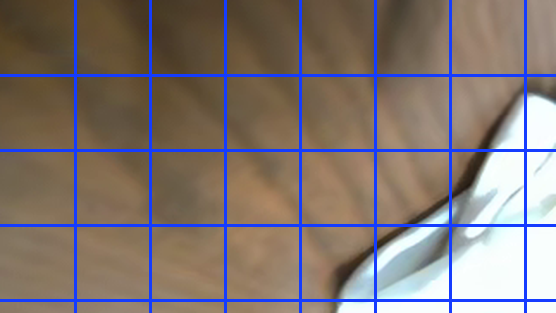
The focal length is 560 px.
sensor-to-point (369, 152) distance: 148 mm
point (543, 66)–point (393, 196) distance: 68 mm
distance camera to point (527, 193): 179 mm
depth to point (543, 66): 189 mm
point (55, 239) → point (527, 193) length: 141 mm
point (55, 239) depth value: 96 mm
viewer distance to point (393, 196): 169 mm
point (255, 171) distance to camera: 122 mm
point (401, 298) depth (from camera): 169 mm
